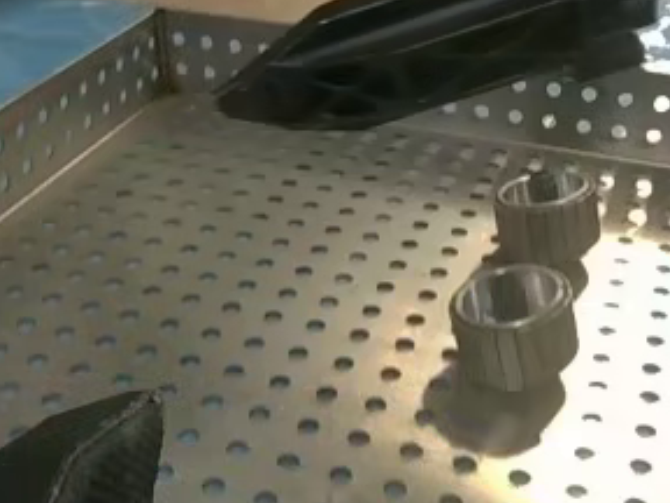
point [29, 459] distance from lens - 79 mm
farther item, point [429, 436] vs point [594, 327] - point [594, 327]
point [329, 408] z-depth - 257 mm
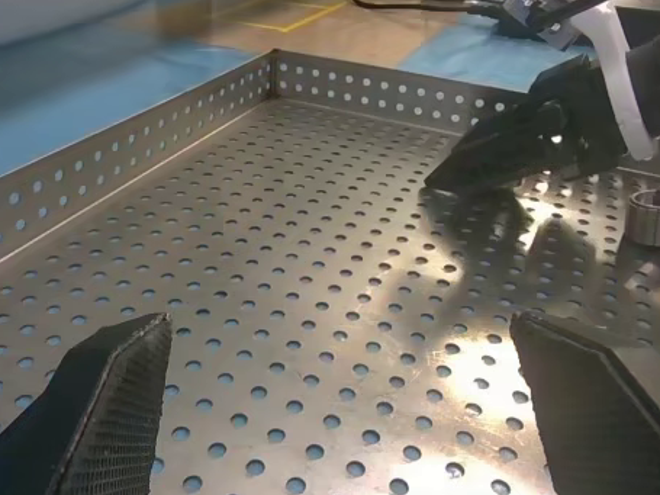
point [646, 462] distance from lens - 69 mm
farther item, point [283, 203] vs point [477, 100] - point [477, 100]
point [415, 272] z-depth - 285 mm
